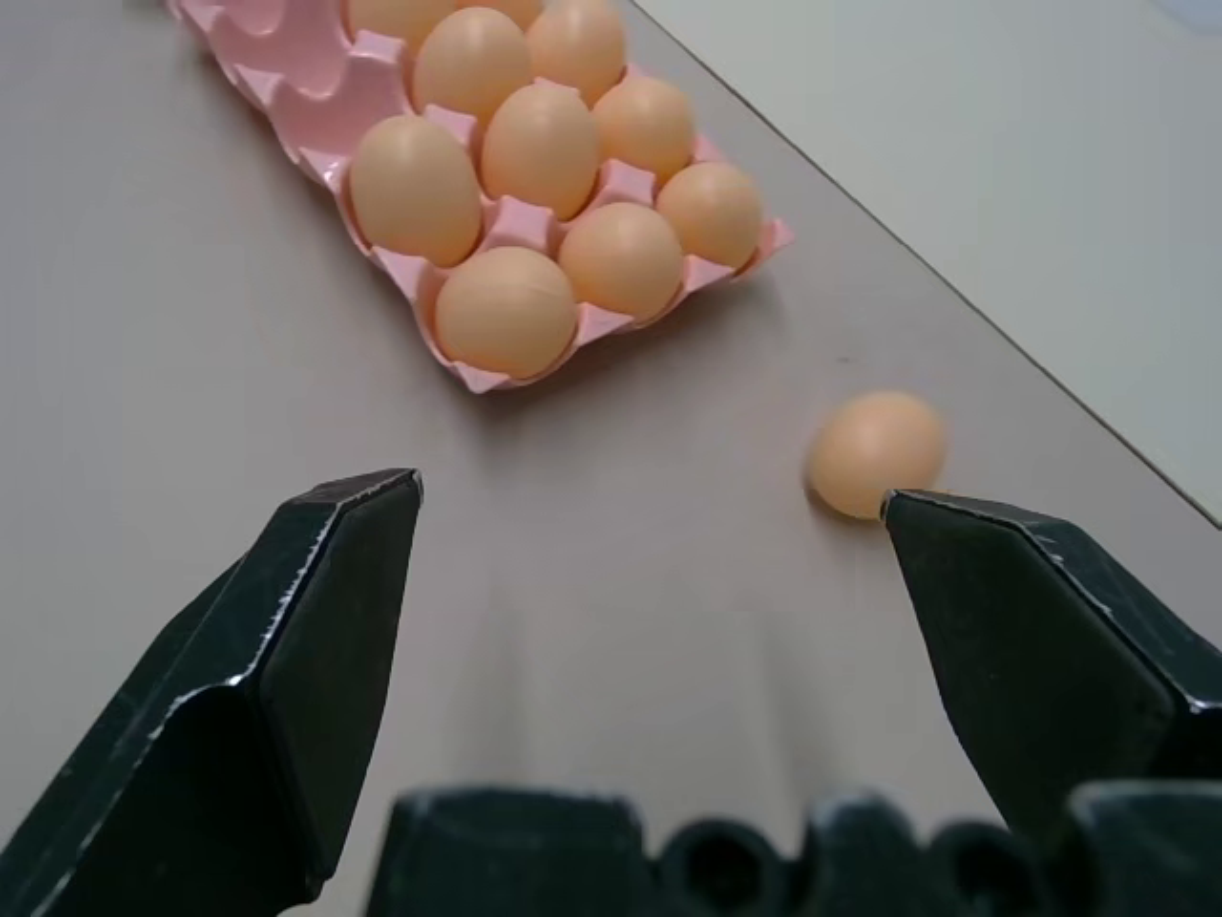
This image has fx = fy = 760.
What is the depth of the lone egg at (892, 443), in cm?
23.0
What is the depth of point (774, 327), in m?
0.281
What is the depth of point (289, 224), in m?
0.270
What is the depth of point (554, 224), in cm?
24.9
